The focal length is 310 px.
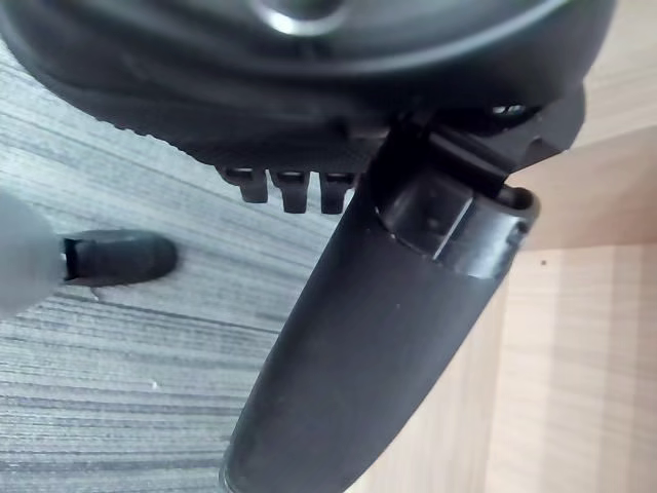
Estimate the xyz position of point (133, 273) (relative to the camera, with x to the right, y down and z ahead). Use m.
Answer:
(-0.271, 0.014, 0.404)

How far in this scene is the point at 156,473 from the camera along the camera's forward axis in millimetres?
423

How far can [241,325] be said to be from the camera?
490 millimetres

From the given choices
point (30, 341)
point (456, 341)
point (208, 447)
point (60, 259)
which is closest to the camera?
point (456, 341)

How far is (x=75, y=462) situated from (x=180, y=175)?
399 millimetres

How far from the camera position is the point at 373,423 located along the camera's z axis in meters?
0.053

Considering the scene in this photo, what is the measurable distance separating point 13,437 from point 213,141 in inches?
20.25

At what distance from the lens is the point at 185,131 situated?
0.188 feet

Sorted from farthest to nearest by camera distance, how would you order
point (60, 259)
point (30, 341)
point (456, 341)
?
point (30, 341) > point (60, 259) > point (456, 341)

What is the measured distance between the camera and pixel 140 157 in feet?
1.420

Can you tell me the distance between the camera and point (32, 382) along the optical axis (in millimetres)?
363

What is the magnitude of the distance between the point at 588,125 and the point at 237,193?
469 mm

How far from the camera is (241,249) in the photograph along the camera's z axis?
497mm

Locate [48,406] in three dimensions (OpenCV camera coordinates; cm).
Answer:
(-35.5, 17.4, 37.0)

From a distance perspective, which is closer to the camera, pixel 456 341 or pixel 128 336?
pixel 456 341

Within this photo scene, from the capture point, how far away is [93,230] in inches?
15.63

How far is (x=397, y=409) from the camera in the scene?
0.174 ft

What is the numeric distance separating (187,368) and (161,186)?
0.870 ft

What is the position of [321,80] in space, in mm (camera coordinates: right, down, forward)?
(-3, -24, 41)

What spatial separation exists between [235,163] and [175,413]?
473mm

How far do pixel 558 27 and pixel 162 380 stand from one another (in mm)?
518

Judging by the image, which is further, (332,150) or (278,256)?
(278,256)
